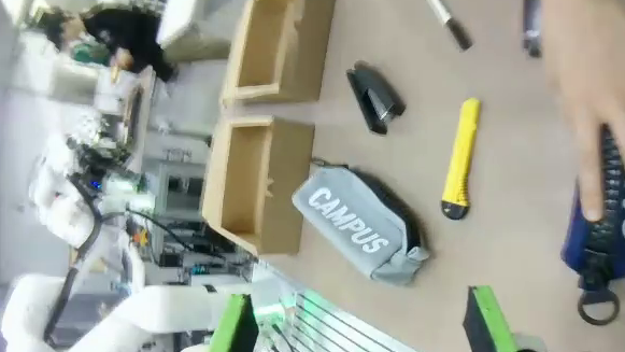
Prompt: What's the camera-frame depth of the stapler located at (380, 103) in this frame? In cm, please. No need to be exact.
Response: 54

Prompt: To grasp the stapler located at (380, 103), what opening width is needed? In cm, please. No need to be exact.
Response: 5

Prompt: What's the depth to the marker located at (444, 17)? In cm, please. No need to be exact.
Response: 48

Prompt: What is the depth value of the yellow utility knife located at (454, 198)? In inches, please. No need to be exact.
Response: 18

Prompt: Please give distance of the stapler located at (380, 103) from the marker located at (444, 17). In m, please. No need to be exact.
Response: 0.15

